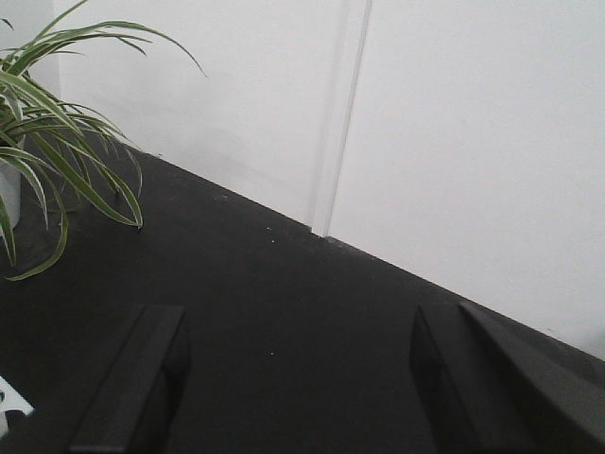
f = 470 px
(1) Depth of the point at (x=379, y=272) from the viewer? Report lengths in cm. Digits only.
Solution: 70.7
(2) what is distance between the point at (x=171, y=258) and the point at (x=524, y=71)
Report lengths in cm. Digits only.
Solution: 51.4
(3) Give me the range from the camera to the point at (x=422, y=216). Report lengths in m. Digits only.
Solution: 0.683
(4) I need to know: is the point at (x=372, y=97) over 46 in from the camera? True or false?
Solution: false
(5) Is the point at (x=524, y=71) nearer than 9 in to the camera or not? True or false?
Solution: false
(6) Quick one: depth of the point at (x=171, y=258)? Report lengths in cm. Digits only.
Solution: 66.3
